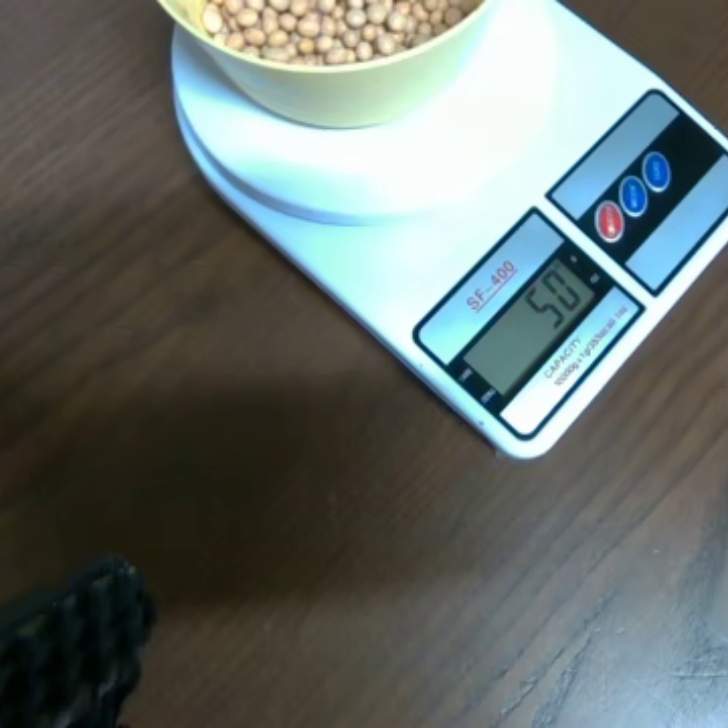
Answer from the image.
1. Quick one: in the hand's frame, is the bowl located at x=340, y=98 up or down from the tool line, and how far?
Up by 6 cm.
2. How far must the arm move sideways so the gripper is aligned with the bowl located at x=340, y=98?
Left by 4 cm.
